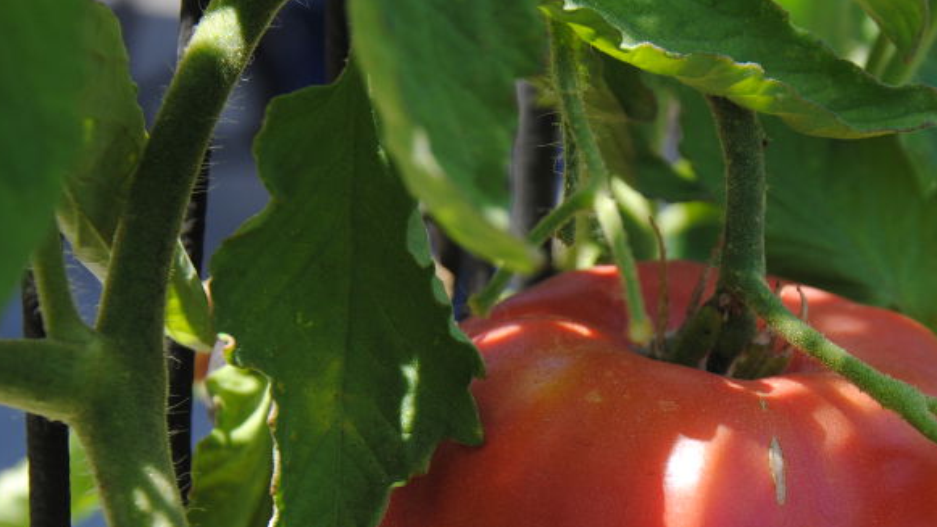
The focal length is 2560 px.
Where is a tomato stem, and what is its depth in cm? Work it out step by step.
Pixel: (594, 174)
Edge pixels: (553, 24), (644, 342)
Size in pixels = √((644 - 553)² + (342 - 24)²) = 331 px
Real size ≈ 4.6 cm
Distance from the camera = focal length · real size / size in pixels = 2560 · 4.6 / 331 = 35.6 cm
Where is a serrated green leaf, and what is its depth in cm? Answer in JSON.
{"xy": [337, 352], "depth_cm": 35.4}
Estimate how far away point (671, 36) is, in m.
0.348
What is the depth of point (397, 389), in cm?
35.3
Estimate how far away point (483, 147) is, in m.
0.294
